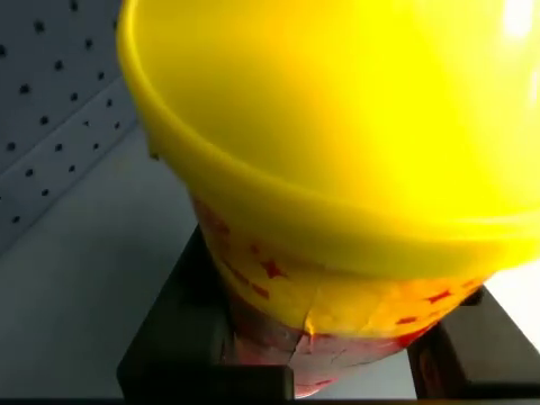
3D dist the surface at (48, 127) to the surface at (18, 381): 0.156 m
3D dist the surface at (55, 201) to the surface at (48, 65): 0.098 m
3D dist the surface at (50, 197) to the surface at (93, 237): 0.043 m
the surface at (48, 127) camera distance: 0.247 m
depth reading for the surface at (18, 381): 0.216 m
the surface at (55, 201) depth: 0.276 m
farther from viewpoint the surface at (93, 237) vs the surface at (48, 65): the surface at (93, 237)
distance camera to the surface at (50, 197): 0.269 m
